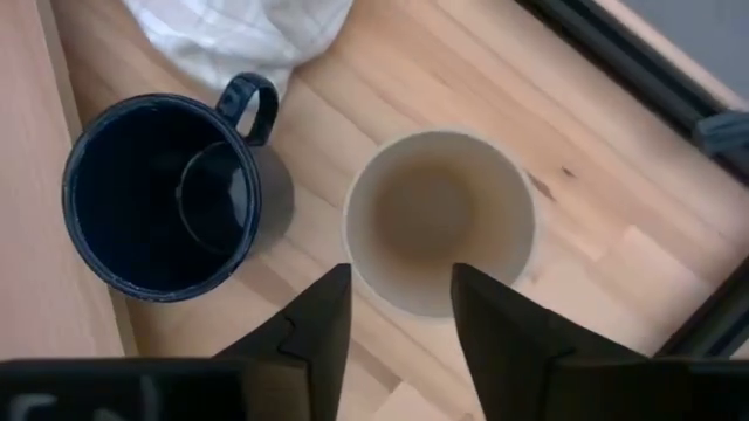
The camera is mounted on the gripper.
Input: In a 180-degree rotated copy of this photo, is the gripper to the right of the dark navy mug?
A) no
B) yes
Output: A
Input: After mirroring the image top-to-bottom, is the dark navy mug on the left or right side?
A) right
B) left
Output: B
